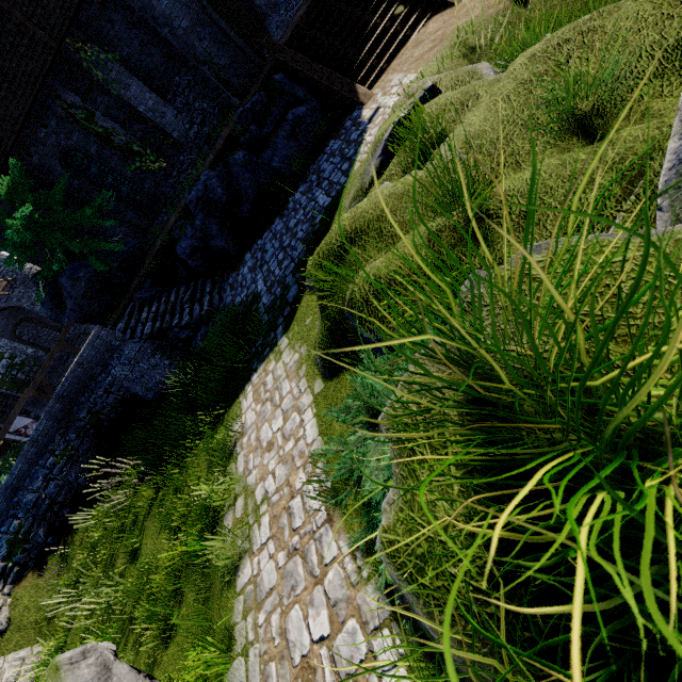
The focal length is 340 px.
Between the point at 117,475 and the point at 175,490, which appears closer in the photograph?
the point at 175,490

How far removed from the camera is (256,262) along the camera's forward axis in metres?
10.4

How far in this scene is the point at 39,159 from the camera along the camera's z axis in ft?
48.2

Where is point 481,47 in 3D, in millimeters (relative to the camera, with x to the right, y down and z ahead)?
(2989, -6262, 7273)

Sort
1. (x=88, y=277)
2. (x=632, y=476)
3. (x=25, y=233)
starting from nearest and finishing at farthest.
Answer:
(x=632, y=476), (x=25, y=233), (x=88, y=277)

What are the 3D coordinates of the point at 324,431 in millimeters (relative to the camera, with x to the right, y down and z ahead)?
(-218, 1188, 4500)

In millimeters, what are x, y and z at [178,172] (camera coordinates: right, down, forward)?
(-7841, -8149, 16453)

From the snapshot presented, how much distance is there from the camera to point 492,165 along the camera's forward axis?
3656mm

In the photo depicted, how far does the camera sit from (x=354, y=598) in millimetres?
3066

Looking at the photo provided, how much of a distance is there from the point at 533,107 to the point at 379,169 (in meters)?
3.18

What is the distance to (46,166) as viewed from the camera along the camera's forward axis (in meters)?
14.9

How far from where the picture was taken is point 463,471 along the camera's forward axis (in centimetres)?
121

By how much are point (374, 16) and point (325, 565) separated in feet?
43.7

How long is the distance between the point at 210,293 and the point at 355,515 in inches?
396

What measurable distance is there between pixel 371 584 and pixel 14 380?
34.3 meters

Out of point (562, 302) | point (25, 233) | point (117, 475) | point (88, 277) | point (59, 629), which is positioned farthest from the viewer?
point (88, 277)

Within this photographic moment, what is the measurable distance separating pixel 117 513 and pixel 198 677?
6088mm

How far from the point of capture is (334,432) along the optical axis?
434 cm

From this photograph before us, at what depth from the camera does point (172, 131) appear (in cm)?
1562

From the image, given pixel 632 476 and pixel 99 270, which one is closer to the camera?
pixel 632 476

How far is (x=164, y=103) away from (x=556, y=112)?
17314 mm

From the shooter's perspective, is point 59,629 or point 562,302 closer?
point 562,302

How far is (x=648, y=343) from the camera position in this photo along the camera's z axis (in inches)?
42.1
